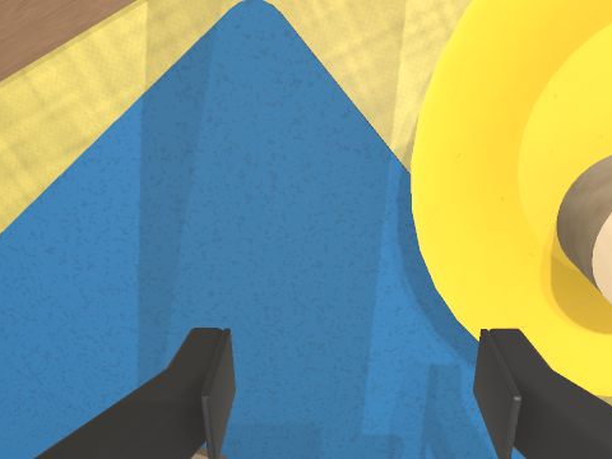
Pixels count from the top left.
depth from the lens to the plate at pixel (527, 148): 0.15 m
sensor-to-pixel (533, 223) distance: 0.16 m
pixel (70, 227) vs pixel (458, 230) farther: pixel (70, 227)
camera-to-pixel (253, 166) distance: 0.16 m
